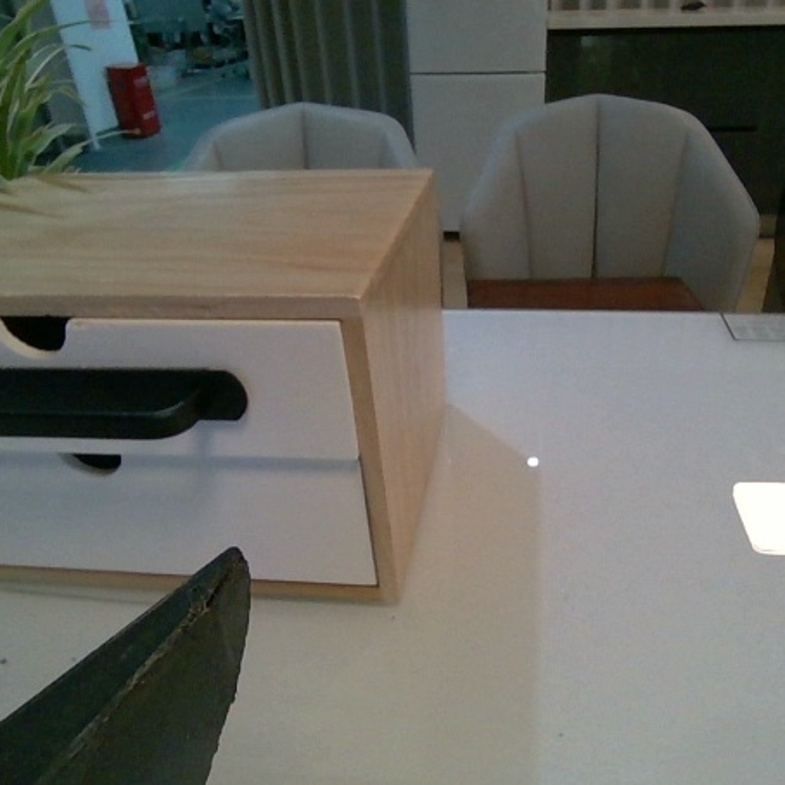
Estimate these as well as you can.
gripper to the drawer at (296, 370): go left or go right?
Left.
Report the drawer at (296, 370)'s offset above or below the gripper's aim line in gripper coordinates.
Down by 8.0 centimetres.
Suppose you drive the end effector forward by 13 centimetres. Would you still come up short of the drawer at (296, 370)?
Yep.
